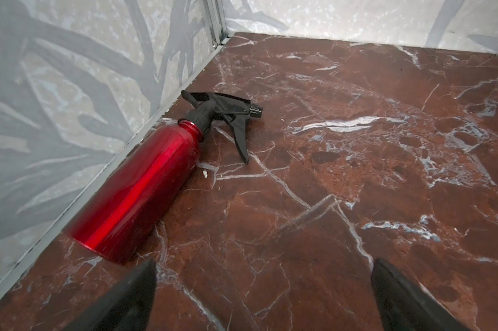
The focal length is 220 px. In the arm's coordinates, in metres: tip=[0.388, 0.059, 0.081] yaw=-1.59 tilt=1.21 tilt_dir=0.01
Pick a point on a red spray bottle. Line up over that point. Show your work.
Red spray bottle: at (117, 218)
Spot straight below the gripper: (270, 305)
Gap right in the picture ~ -0.105 m
Gap up in the picture ~ 0.045 m
Picture right, in the arm's axes = (cos(yaw), sin(yaw)) = (cos(-1.59), sin(-1.59)) = (-0.019, -1.000)
Picture up, in the arm's axes = (-sin(yaw), cos(yaw)) = (1.000, -0.019)
Move = gap right * picture right + gap up * picture up = -0.105 * (-0.019, -1.000) + 0.045 * (1.000, -0.019) = (0.047, 0.104) m
Target = tip + move = (0.388, 0.059) + (0.047, 0.104) = (0.435, 0.163) m
Distance to move = sqrt(0.047**2 + 0.104**2) = 0.114 m
Lined up before the move (within 0.02 m)? 0.114 >= 0.02, so no
